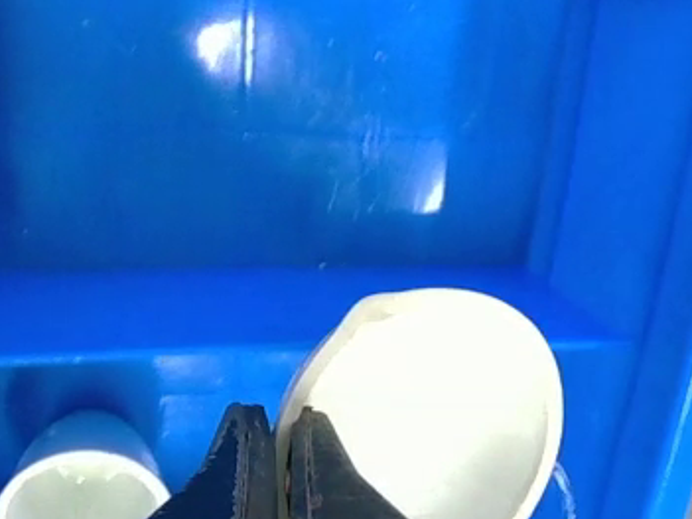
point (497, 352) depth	15.2 centimetres
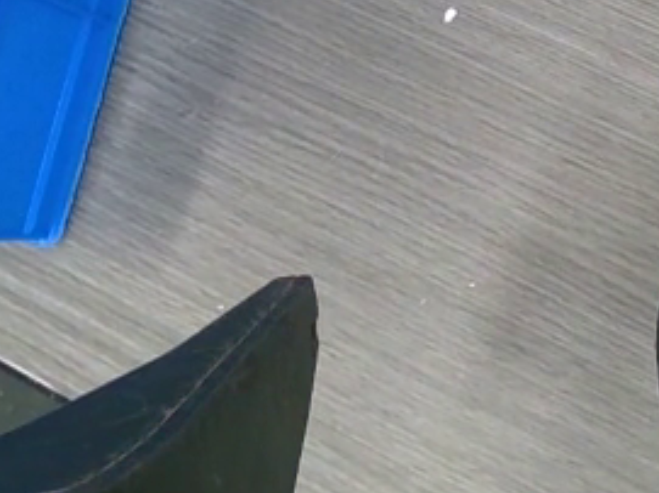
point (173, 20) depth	36.8 centimetres
